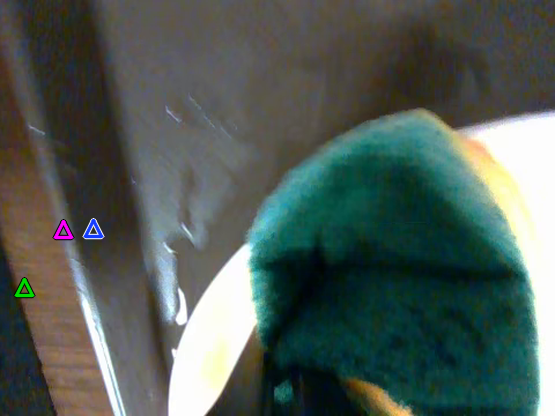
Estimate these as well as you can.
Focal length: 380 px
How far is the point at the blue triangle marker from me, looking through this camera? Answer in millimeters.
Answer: 118 millimeters.
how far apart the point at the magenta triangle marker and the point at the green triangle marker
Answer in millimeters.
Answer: 33 millimeters.
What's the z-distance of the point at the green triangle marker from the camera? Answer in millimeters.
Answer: 135 millimeters.
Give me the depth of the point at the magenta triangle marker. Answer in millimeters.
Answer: 122 millimeters.
